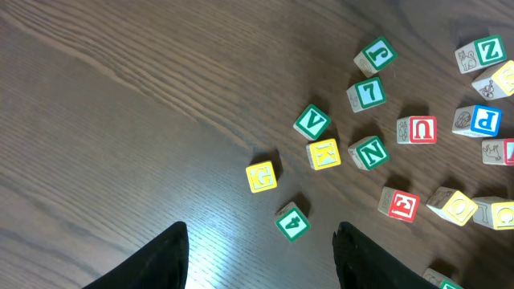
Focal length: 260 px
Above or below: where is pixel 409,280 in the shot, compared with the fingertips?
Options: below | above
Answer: below
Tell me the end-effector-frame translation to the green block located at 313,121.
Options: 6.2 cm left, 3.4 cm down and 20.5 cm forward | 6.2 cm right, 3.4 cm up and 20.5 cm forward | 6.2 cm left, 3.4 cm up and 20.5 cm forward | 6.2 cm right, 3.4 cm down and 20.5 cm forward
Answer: 6.2 cm right, 3.4 cm down and 20.5 cm forward
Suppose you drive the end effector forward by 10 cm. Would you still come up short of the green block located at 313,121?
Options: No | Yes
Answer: Yes
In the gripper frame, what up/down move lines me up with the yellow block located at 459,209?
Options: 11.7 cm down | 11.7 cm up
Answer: 11.7 cm down
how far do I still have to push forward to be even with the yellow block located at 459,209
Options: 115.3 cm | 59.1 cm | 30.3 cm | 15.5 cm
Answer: 15.5 cm
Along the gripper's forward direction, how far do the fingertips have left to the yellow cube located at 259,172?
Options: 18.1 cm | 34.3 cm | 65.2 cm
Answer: 18.1 cm
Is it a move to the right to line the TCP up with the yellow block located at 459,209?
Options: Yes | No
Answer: Yes
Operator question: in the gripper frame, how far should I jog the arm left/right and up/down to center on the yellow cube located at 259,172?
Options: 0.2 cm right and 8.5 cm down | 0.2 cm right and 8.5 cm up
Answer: 0.2 cm right and 8.5 cm down
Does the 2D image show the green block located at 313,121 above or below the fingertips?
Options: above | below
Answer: above
